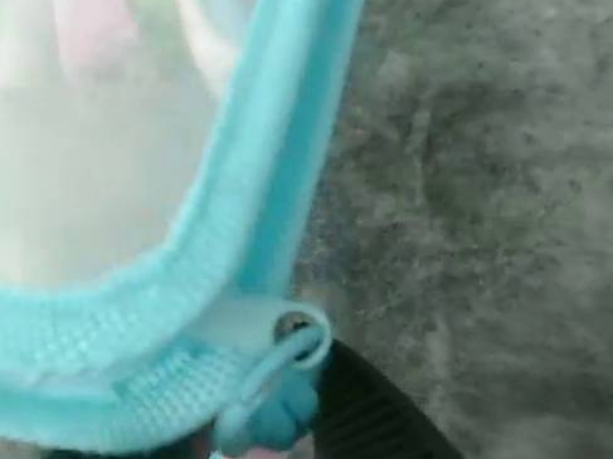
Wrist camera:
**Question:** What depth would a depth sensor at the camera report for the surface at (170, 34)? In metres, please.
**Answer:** 0.172

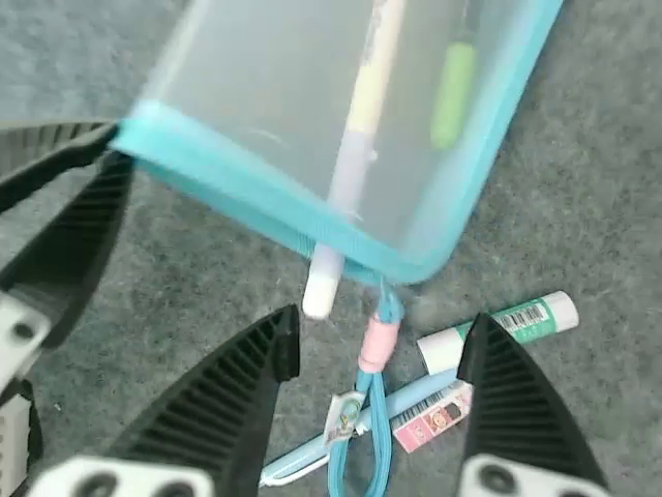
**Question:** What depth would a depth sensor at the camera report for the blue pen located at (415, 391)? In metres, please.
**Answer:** 0.257

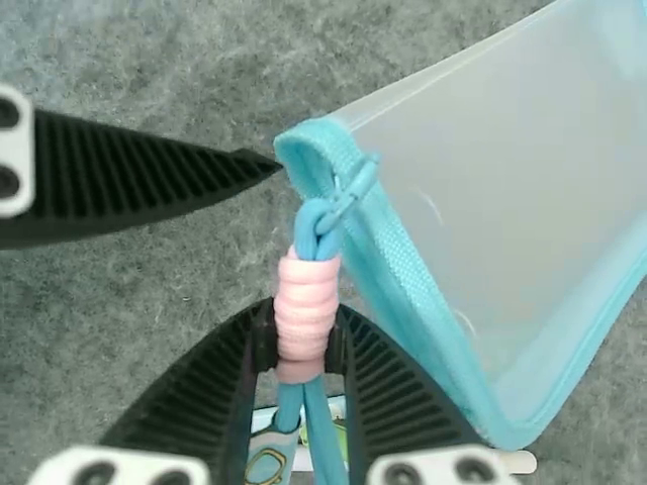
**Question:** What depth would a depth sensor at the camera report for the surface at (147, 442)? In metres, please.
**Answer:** 0.081

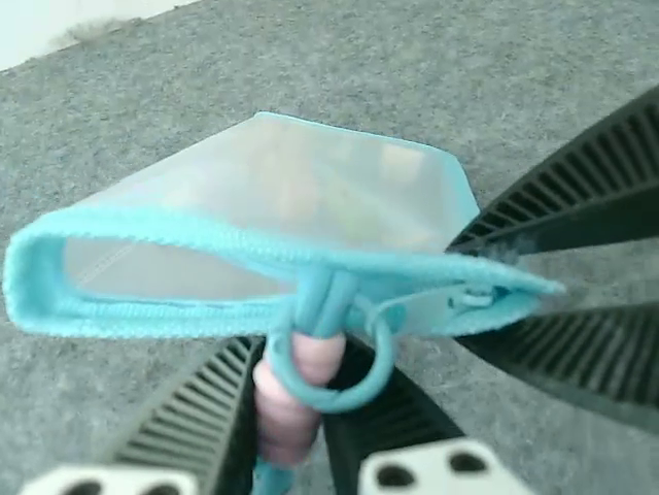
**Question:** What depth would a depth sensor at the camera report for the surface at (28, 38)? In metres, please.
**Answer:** 0.338

